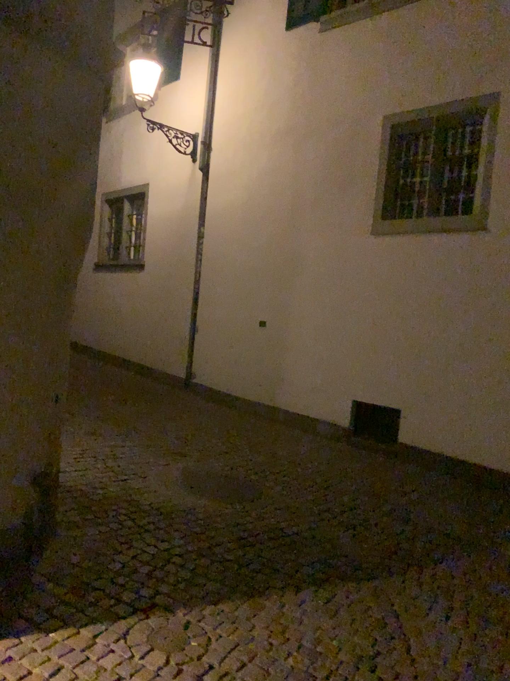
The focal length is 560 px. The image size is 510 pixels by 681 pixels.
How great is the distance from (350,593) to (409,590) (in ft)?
1.26

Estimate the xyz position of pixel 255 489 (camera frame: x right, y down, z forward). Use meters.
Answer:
(0.01, 1.32, 4.77)

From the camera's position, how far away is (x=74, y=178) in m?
3.23

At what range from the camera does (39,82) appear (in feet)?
9.71

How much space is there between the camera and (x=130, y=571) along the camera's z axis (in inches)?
123

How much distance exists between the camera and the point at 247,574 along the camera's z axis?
327 centimetres

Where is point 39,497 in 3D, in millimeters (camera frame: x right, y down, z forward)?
(-1222, 937, 3223)

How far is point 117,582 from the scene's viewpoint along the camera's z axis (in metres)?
3.00

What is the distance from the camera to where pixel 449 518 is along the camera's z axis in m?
4.44

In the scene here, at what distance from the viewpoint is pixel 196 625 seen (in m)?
2.71

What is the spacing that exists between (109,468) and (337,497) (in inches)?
75.7

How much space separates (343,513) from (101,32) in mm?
3721

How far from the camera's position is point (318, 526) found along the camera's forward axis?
13.5 feet

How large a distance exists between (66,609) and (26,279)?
1.68 metres

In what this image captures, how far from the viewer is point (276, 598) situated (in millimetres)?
3051

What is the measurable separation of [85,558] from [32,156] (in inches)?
87.5

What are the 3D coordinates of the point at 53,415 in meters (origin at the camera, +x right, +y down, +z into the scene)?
(-1.16, 0.47, 3.25)
